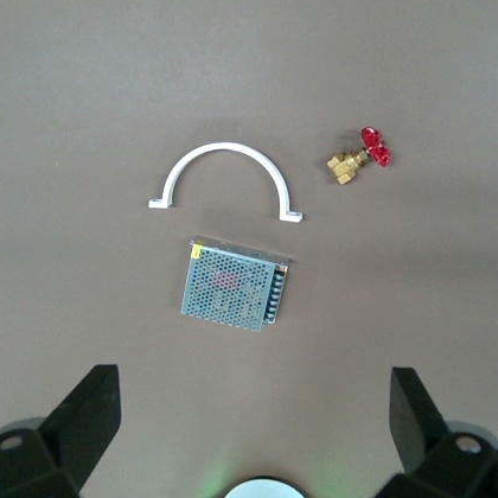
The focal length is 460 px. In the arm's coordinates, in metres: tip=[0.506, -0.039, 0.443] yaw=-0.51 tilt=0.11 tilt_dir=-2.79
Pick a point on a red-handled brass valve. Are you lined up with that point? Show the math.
Red-handled brass valve: pixel (344, 165)
Spot straight below the gripper: (300, 206)
Error right in the image ≈ 0.055 m
Error up in the image ≈ 0.055 m
Image right, in the arm's axes = (cos(yaw), sin(yaw)) = (cos(-0.51), sin(-0.51)) = (0.873, -0.488)
Image up, in the arm's axes = (-sin(yaw), cos(yaw)) = (0.488, 0.873)
Move = error right × image right + error up × image up = 0.055 × (0.873, -0.488) + 0.055 × (0.488, 0.873) = (0.075, 0.021) m
Goal = tip + move = (0.506, -0.039) + (0.075, 0.021) = (0.581, -0.018) m
Length of the move = √(0.075² + 0.021²) = 0.078 m
Lined up (within 0.02 m)? 0.078 ≥ 0.02, so no
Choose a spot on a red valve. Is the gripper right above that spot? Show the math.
Red valve: pixel (378, 153)
Spot straight below the gripper: (300, 206)
Error right in the image ≈ 0.095 m
Error up in the image ≈ 0.070 m
Image right, in the arm's axes = (cos(yaw), sin(yaw)) = (cos(-0.51), sin(-0.51)) = (0.873, -0.488)
Image up, in the arm's axes = (-sin(yaw), cos(yaw)) = (0.488, 0.873)
Move = error right × image right + error up × image up = 0.095 × (0.873, -0.488) + 0.070 × (0.488, 0.873) = (0.117, 0.015) m
Goal = tip + move = (0.506, -0.039) + (0.117, 0.015) = (0.623, -0.024) m
Length of the move = √(0.117² + 0.015²) = 0.118 m
Lined up (within 0.02 m)? 0.118 ≥ 0.02, so no
